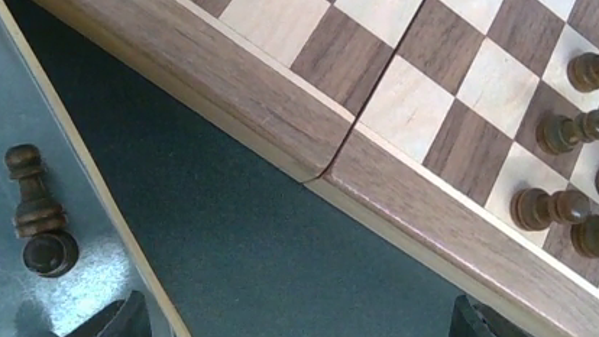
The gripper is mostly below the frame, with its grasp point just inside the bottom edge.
Question: how far do I still have to push forward to be even with the round-topped dark brown chessman at [538, 208]
In mm, please. Format: JSON
Answer: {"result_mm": 102}

Question: How far are the fingers' ends from the board at [381, 39]? In mm, please. Format: JSON
Answer: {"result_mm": 136}

Question: The round-topped dark brown chessman at [538, 208], left or right of the fingertips, and how much? In mm, please. Format: JSON Count right as positive.
Answer: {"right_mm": 84}

